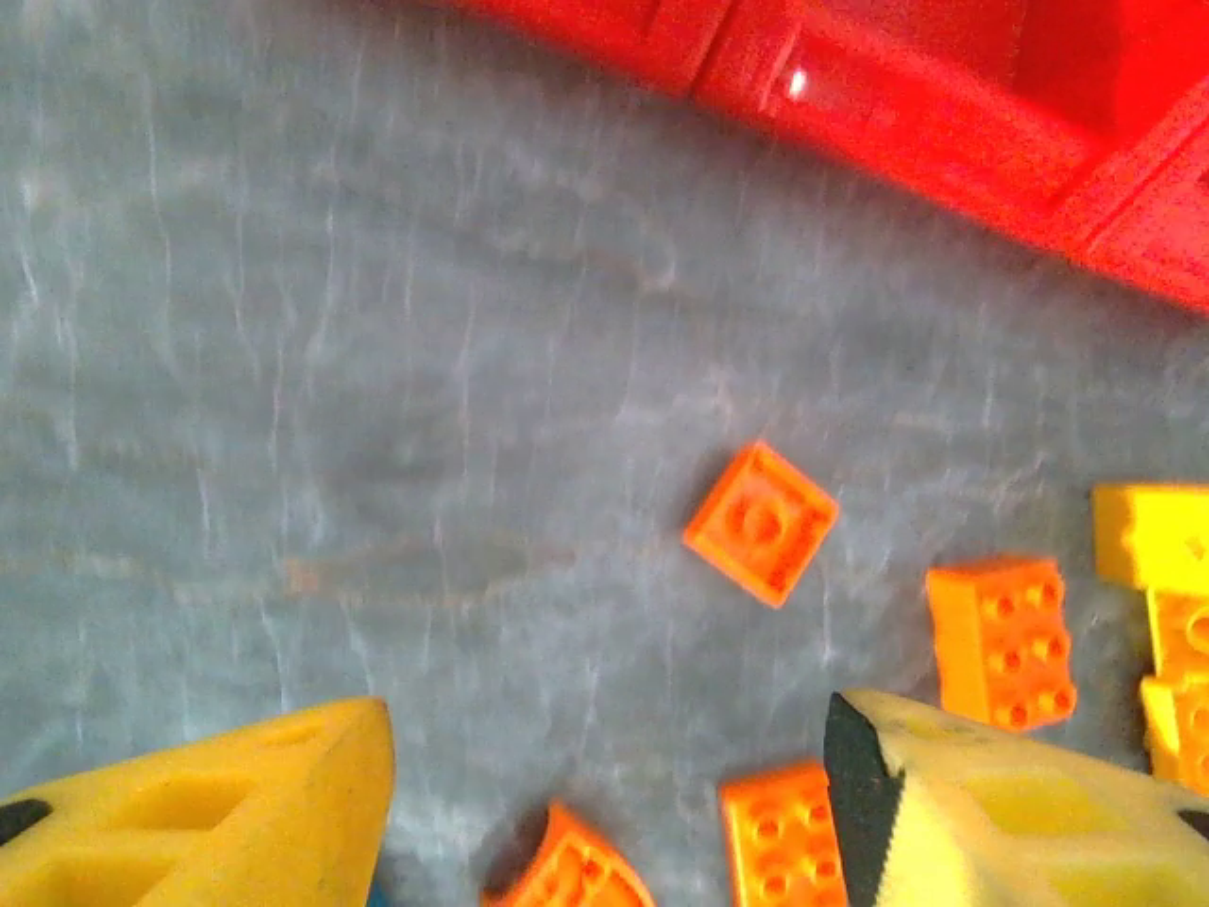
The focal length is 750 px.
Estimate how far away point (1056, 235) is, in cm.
20.5
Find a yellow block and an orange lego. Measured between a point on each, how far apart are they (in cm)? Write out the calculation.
Yellow block: pixel (1153, 528), depth ≈ 23.0 cm
Orange lego: pixel (762, 524), depth ≈ 20.7 cm
Offset across the image ≈ 12.8 cm
Depth offset = 23.0 - 20.7 = 2.3 cm
Total distance = √(offset across the image² + depth offset²) = √(12.8² + 2.3²) = 13.0 cm
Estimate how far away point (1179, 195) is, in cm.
19.6
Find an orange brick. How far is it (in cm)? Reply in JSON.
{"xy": [783, 845], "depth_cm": 20.4}
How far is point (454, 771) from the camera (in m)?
0.192
